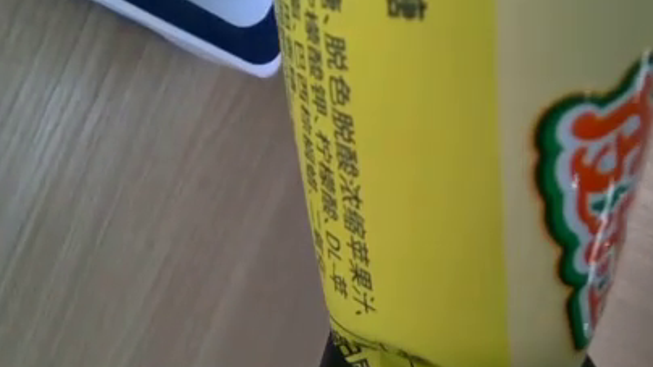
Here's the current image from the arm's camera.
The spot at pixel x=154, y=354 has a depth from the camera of 334 mm.
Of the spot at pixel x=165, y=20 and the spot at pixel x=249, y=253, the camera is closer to the spot at pixel x=165, y=20.
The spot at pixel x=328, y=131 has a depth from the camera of 61 mm.
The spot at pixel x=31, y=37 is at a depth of 243 mm.
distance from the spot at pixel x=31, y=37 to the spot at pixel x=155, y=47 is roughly 52 mm
